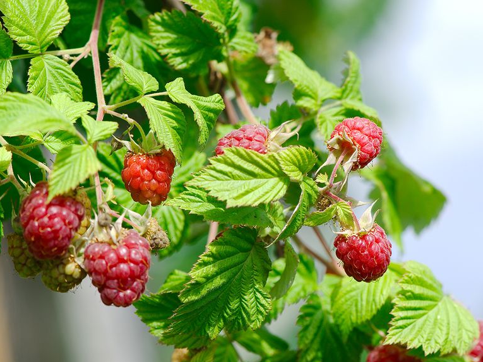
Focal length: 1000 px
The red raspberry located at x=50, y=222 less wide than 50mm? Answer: yes
